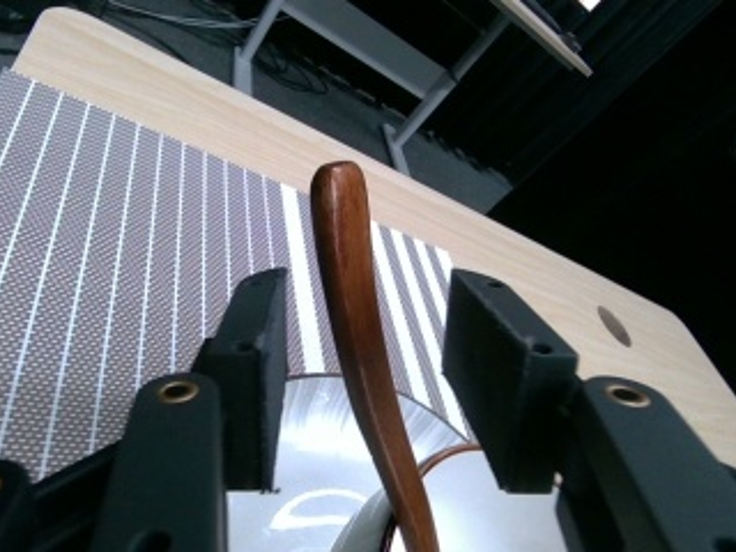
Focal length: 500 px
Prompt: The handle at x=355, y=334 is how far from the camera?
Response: about 9.0cm

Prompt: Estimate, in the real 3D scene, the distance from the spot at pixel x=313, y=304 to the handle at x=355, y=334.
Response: about 17.6cm

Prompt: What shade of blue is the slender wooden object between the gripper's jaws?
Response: It is brown, not blue.

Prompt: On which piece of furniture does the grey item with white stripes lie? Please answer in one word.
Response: Table

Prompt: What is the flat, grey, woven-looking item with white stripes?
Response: It is a striped placemat.

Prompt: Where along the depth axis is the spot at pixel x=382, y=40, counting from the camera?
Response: about 190.7cm

